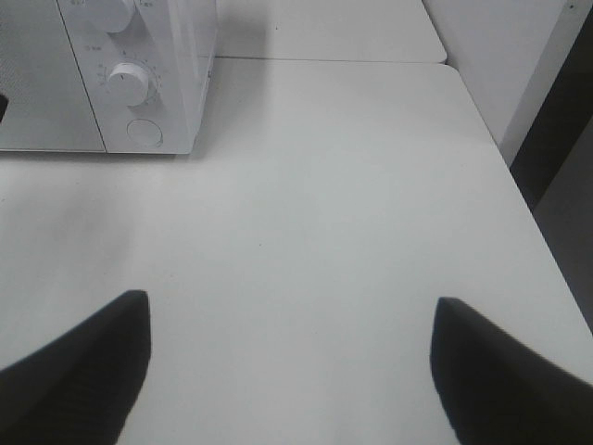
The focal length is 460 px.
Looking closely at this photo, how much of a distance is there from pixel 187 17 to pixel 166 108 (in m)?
0.10

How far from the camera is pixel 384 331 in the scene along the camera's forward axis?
0.39m

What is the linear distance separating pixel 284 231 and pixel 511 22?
36.6 centimetres

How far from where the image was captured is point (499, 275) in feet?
1.42

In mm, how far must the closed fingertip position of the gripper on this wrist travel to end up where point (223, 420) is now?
252

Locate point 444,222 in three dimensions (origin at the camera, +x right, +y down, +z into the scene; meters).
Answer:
(0.152, 0.016, 0.478)

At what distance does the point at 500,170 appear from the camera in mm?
540

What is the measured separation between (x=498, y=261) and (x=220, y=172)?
300 mm

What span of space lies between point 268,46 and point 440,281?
1.521ft

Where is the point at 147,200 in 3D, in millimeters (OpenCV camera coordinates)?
(-155, -6, 484)

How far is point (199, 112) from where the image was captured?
1.795 feet

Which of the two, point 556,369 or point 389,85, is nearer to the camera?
point 556,369

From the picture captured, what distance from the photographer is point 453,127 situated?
59.3cm

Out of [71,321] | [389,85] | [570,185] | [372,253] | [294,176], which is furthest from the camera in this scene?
[570,185]

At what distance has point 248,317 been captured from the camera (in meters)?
0.39

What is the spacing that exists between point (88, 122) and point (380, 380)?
1.236 ft

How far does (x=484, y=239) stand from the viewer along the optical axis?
0.47 meters

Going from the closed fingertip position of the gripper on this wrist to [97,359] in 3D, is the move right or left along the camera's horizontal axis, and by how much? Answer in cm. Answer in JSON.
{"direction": "left", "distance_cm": 3.7}

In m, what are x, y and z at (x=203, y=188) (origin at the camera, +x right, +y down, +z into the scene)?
(-0.101, -0.019, 0.498)

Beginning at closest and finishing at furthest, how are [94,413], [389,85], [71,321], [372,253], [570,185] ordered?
[94,413]
[71,321]
[372,253]
[389,85]
[570,185]

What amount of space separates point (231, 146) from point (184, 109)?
0.292 ft

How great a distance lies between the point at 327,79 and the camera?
0.66 meters

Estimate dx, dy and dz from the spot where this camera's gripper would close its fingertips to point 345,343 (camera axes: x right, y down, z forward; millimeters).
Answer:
(39, 81, 258)

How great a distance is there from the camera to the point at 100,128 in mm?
487

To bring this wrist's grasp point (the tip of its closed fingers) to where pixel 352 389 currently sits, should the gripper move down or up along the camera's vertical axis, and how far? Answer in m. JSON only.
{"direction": "down", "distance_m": 0.108}

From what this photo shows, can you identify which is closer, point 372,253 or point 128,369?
point 128,369

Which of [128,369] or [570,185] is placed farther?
[570,185]
